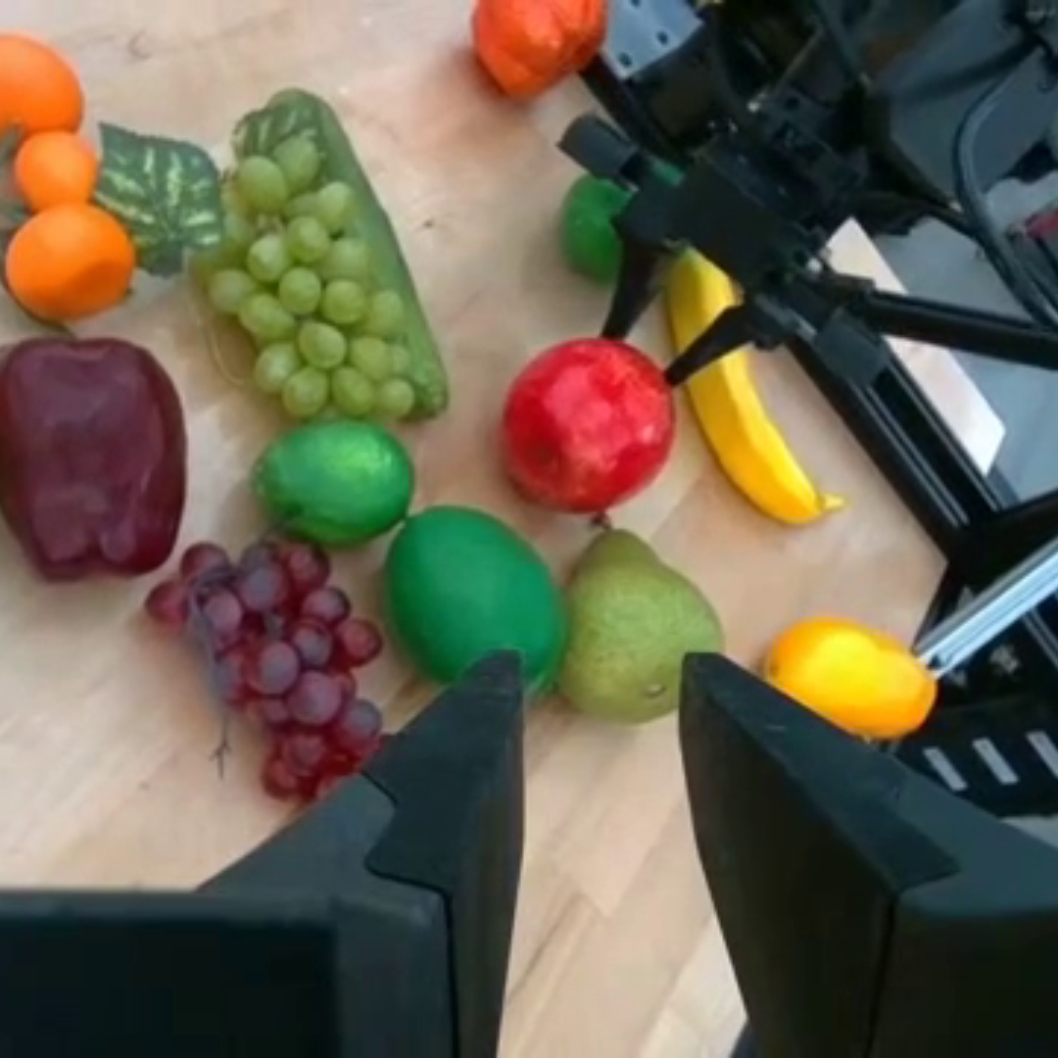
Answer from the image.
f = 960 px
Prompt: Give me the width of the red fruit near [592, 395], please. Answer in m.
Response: It measures about 0.074 m.

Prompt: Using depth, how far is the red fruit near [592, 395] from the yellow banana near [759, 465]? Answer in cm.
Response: ~17.7 cm

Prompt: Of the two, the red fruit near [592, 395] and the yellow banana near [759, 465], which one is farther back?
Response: My answer is the yellow banana.

